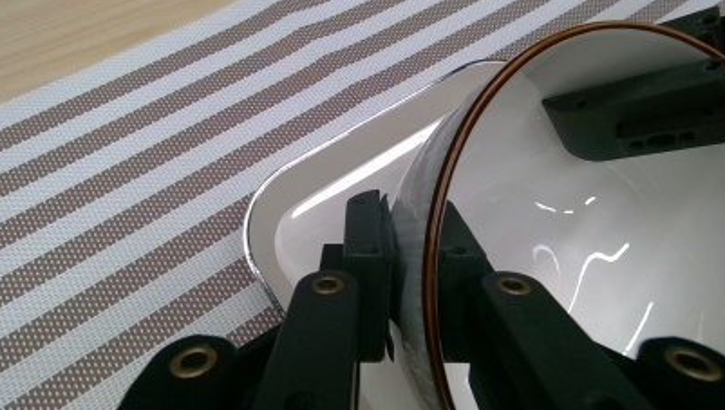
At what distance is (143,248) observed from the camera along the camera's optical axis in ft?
0.52

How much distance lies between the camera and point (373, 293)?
0.08m

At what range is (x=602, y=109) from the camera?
0.296 ft

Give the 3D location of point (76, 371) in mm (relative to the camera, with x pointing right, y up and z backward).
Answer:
(-102, -60, -140)

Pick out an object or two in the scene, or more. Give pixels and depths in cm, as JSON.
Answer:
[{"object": "bowl", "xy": [561, 226], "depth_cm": 14.0}]

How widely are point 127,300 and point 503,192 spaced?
14.6 centimetres

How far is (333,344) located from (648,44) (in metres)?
0.10

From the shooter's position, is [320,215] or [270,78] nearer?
[320,215]

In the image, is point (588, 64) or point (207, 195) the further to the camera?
point (207, 195)

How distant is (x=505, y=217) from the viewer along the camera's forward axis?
141 mm

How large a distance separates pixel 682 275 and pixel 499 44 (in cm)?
14.2

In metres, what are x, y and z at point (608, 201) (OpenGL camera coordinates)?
(0.082, 0.001, -0.129)

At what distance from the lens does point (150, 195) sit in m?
0.17

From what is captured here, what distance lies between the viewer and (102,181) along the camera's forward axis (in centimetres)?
17.1

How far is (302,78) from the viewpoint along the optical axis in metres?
0.20

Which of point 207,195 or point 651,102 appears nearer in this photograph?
point 651,102

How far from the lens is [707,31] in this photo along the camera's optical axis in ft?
0.33

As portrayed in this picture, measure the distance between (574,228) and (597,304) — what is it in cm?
3.1
